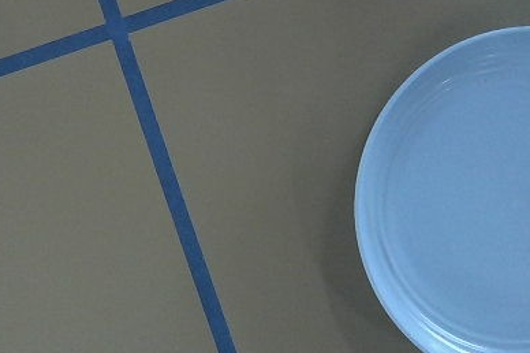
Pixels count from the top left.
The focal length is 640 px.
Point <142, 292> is 0 cm above the tabletop.
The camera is 37 cm above the tabletop.
